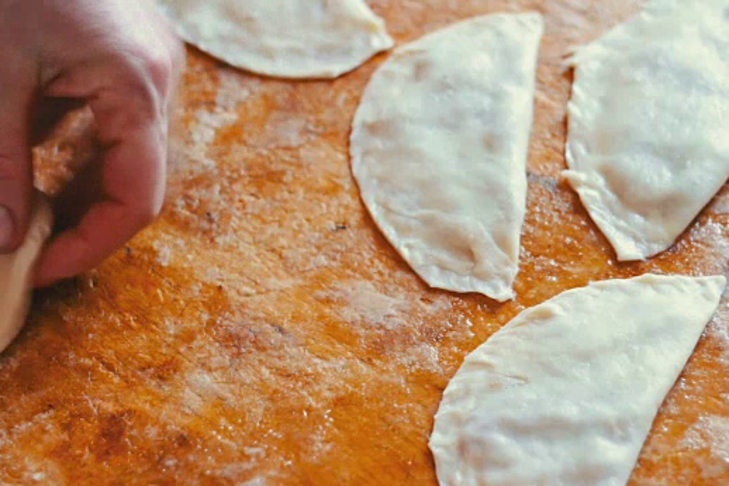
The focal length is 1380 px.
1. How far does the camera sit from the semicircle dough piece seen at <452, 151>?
543 mm
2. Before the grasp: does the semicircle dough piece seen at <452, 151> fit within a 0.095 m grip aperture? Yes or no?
Yes
